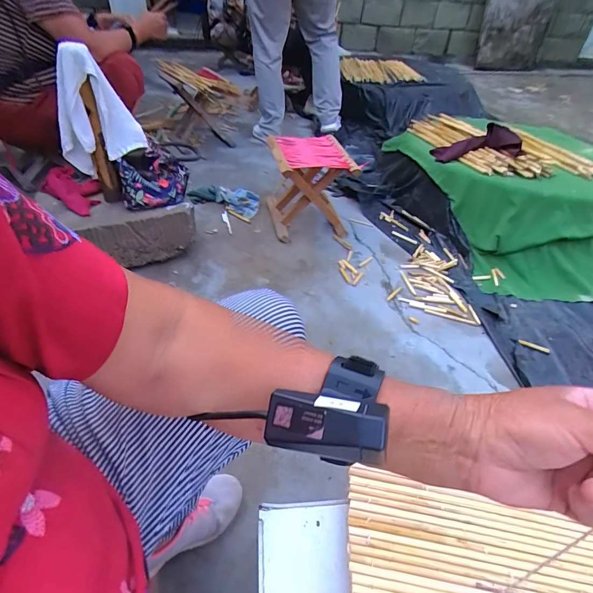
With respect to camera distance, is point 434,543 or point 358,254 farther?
point 358,254

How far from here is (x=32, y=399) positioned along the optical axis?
8.73 inches

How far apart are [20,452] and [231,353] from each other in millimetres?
126

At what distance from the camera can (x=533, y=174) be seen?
4.007ft

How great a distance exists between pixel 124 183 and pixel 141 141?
11.7cm

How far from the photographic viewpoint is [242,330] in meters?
0.272

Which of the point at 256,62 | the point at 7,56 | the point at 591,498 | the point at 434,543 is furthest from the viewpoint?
the point at 256,62

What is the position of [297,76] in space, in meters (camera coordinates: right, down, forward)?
(0.009, -1.406, 2.419)

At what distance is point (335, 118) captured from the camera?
1.782 metres

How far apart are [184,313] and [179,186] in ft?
2.949

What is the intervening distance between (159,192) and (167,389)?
35.16 inches

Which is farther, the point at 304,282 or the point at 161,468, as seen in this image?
the point at 304,282

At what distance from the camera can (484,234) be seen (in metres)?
1.222

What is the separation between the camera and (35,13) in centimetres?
107.5

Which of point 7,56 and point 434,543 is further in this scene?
point 7,56

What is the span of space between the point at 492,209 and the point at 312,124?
122.4 cm

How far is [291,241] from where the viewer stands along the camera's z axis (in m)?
1.259

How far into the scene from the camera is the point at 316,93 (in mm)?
1757

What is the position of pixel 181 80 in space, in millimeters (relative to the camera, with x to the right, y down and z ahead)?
(-496, -928, 1630)

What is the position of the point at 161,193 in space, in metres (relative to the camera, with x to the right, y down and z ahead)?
(-0.368, -0.280, 1.035)

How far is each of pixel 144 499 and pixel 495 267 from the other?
119.7 centimetres

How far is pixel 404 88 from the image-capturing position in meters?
1.925

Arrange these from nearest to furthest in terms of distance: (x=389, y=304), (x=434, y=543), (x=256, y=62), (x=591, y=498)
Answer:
(x=591, y=498), (x=434, y=543), (x=389, y=304), (x=256, y=62)
